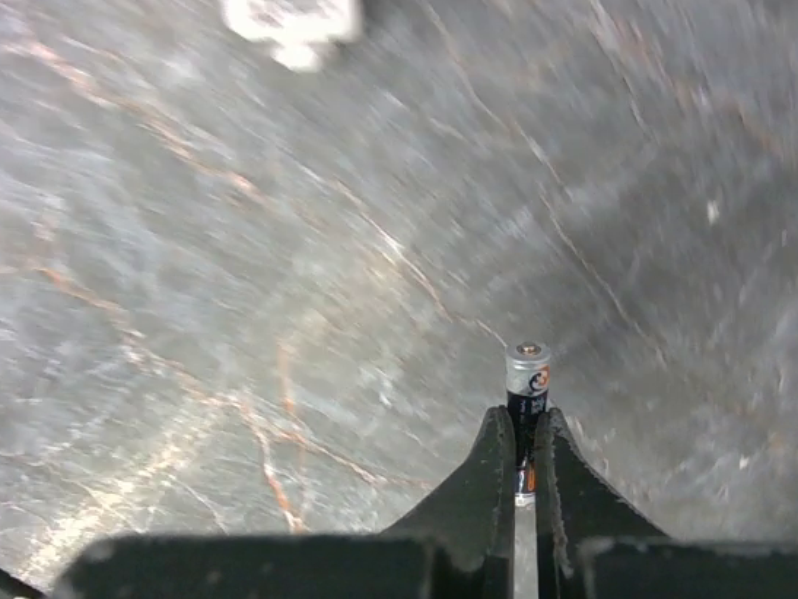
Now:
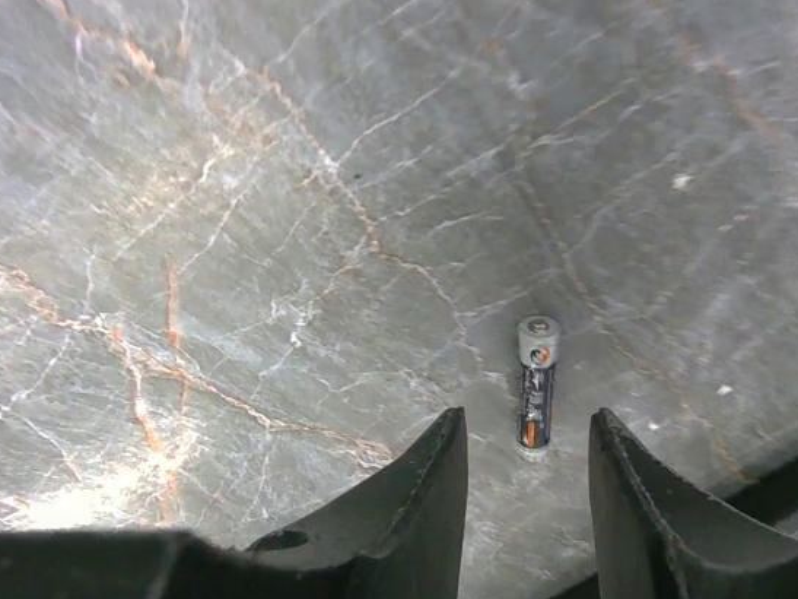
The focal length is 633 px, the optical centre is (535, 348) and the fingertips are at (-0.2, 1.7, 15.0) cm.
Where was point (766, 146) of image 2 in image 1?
[793, 165]
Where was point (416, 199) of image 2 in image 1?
[468, 262]
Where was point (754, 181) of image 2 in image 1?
[790, 200]
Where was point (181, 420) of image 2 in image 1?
[301, 480]
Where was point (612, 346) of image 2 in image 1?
[680, 382]
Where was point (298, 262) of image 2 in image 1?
[378, 330]
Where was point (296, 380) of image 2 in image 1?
[391, 437]
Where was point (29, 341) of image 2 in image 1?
[185, 418]
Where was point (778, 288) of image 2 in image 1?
out of view
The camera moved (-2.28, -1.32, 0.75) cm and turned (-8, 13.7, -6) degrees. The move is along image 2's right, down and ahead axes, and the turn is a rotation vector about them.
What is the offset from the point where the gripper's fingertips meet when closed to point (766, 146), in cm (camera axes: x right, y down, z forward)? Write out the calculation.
In image 1: (793, 165)
Lens distortion: small
Corrected for the turn = (793, 165) rotated by (8, -13.7, 6) degrees = (659, 101)
Shift in x = 659 - 766 = -107 px
Pixels from centre = 659 - 535 = 124 px
Depth = (focal length * move right - pixels from centre * move ahead) / shift = (633 * (-2.28) - 124 * 0.75) / (-107) = (-1443.24 - 93) / (-107) = -1536.24 / (-107) = 14.4 cm
Right of the camera = (x - centre x) * depth / focal length = (766 - 535) * 14.4 / 633 = 5.3 cm
Down from the camera = (y - centre y) * depth / focal length = (146 - 348) * 14.4 / 633 = -4.6 cm
Offset = (right, down, depth) - fingertips = (5.3, -4.6, 14.4) - (-0.2, 1.7, 15.0) = (5.5, -6.3, -0.6) cm
Between the fingers? no
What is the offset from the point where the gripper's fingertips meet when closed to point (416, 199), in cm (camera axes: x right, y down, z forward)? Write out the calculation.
In image 1: (468, 262)
Lens distortion: small
Corrected for the turn = (468, 262) rotated by (8, -13.7, 6) degrees = (319, 146)
Shift in x = 319 - 416 = -97 px
Pixels from centre = 319 - 535 = -216 px
Depth = (focal length * move right - pixels from centre * move ahead) / shift = (633 * (-2.28) - (-216) * 0.75) / (-97) = (-1443.24 - (-162)) / (-97) = -1281.24 / (-97) = 13.2 cm
Right of the camera = (x - centre x) * depth / focal length = (416 - 535) * 13.2 / 633 = -2.5 cm
Down from the camera = (y - centre y) * depth / focal length = (199 - 348) * 13.2 / 633 = -3.1 cm
Offset = (right, down, depth) - fingertips = (-2.5, -3.1, 13.2) - (-0.2, 1.7, 15.0) = (-2.3, -4.8, -1.8) cm
Between the fingers? no
